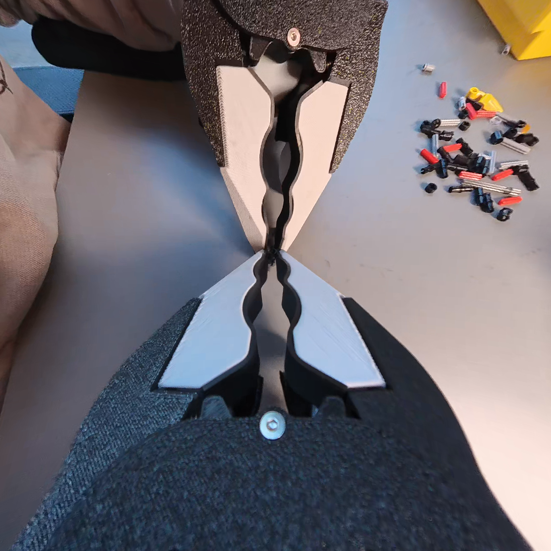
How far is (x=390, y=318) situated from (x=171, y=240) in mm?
169

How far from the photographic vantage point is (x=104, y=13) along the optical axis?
18.6 cm

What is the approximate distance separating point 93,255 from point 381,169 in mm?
237

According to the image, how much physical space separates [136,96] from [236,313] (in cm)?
25.1

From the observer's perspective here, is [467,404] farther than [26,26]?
No

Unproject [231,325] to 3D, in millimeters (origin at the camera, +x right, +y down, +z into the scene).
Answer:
(-16, 18, 82)

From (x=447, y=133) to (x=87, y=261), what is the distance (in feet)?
1.011

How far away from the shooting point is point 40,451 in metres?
0.137

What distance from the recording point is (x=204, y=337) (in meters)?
0.077

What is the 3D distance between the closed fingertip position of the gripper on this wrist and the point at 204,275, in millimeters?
56

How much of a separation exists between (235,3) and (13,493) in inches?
10.56

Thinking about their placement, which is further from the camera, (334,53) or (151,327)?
(151,327)

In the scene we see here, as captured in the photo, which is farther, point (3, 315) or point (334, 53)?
point (3, 315)

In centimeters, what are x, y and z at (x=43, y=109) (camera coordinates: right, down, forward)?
(-20.8, -14.9, 20.7)

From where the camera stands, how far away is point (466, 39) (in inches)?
9.43

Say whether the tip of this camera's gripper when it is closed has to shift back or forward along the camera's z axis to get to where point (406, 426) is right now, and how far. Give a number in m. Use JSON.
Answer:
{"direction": "back", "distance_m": 0.097}

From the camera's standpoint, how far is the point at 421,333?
0.157m

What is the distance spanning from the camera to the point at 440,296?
6.46 inches

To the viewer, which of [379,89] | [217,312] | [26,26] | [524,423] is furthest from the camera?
[26,26]

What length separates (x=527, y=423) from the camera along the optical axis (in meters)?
0.142

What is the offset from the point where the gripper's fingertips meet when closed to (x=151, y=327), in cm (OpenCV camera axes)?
(-8.5, 5.0, 0.5)

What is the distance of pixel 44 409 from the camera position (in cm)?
14.3

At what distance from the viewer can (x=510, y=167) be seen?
0.628ft

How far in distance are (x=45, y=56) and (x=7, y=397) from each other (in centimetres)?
30.4

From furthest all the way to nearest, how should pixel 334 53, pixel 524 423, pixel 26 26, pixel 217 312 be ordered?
pixel 26 26
pixel 524 423
pixel 334 53
pixel 217 312

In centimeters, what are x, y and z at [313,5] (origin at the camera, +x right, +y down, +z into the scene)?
(1.6, -11.2, 9.6)

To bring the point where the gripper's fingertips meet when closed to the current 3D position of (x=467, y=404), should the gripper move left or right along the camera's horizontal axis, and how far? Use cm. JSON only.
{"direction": "right", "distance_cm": 12.0}
